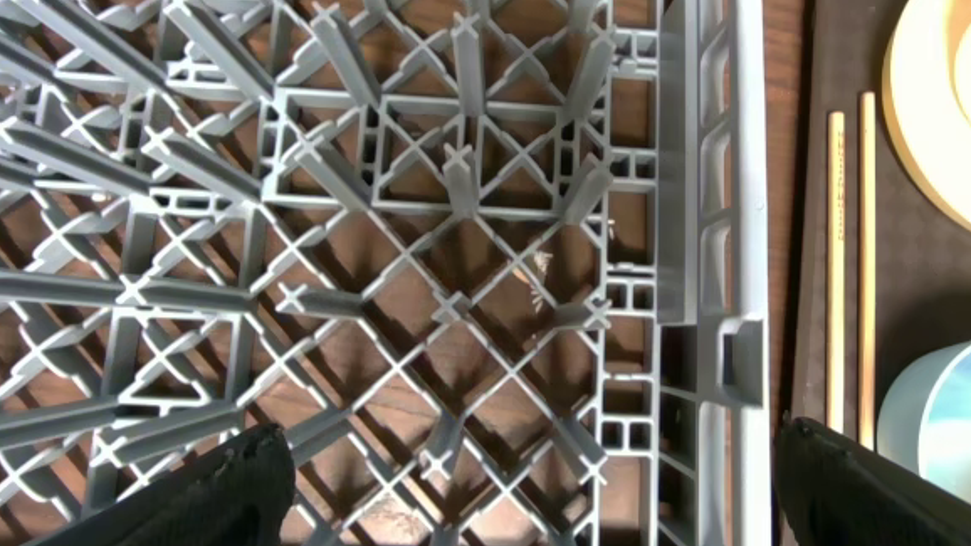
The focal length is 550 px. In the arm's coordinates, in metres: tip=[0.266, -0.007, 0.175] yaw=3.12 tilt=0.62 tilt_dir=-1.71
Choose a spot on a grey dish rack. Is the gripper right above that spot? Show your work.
Grey dish rack: pixel (101, 130)
Spot straight below the gripper: (497, 383)
Gap right in the image ≈ -0.200 m
Gap up in the image ≈ 0.124 m
Image right, in the arm's axes = (cos(yaw), sin(yaw)) = (cos(3.12), sin(3.12)) = (-1.000, 0.022)
Image up, in the arm's axes = (-sin(yaw), cos(yaw)) = (-0.022, -1.000)
Move = gap right · image right + gap up · image up = -0.200 · (-1.000, 0.022) + 0.124 · (-0.022, -1.000) = (0.197, -0.128) m
New position = tip + move = (0.266, -0.007) + (0.197, -0.128) = (0.463, -0.135) m
Distance to move = √(0.197² + (-0.128)²) = 0.235 m
Lined up (within 0.02 m)? 0.235 ≥ 0.02, so no
